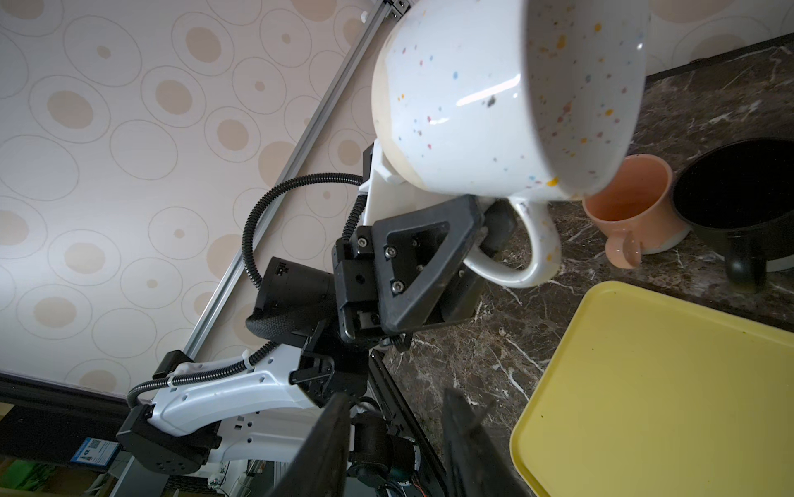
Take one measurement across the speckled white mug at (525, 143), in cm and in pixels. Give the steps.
Physical span ≈ 10.3 cm
Edge pixels: (381, 143), (628, 143)
Span in pixels = 628 − 381 = 247 px
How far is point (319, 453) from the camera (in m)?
0.07
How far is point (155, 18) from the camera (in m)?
0.51
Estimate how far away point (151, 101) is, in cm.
52.8
